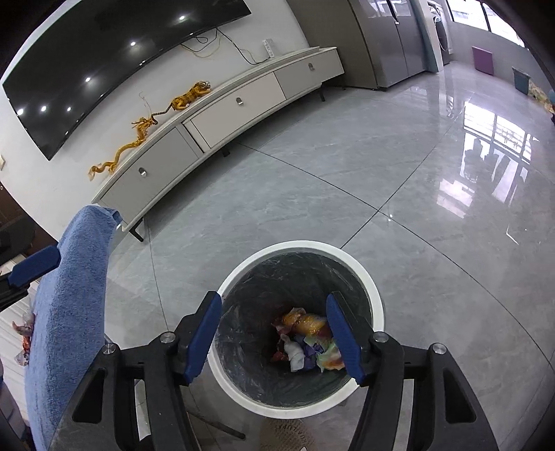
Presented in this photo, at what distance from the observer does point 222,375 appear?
24.7 cm

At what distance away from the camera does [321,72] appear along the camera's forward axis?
3.569ft

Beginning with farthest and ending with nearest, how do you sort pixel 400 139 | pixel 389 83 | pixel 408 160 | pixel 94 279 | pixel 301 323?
pixel 389 83 → pixel 400 139 → pixel 408 160 → pixel 301 323 → pixel 94 279

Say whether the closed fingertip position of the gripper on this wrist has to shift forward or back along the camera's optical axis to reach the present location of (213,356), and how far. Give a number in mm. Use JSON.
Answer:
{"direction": "forward", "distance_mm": 142}

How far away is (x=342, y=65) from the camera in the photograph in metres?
1.110

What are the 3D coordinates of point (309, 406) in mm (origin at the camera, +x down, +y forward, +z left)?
(187, 188, -41)

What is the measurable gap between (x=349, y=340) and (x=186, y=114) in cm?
117.4

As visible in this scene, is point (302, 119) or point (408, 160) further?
point (302, 119)

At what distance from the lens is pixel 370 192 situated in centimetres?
67.1

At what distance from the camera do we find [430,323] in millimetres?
384

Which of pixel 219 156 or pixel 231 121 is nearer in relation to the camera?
pixel 231 121

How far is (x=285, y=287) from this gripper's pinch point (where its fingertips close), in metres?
0.266

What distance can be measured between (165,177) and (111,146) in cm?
49.4

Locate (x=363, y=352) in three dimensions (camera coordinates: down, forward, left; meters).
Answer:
(0.043, 0.070, -0.035)

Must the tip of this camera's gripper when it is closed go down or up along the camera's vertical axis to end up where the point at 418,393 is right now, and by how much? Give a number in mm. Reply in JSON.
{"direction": "down", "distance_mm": 26}

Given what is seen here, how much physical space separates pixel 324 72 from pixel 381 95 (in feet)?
1.375

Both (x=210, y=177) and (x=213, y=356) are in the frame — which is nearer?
(x=213, y=356)

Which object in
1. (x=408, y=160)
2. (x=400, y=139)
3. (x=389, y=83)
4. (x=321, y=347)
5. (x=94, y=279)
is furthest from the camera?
(x=389, y=83)

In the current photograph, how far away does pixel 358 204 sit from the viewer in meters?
0.663

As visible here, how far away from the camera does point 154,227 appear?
1.133 meters

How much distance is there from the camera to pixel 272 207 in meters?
0.810

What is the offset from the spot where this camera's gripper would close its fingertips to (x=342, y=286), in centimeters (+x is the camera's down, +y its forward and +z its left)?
(3.4, 19.6, -10.8)

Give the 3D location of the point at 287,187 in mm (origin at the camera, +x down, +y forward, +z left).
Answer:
(-218, 845, -53)

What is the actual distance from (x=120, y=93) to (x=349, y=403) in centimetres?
170.5

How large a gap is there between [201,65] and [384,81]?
122.5 centimetres

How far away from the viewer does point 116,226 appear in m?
0.397

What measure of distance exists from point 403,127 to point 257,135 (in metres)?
0.892
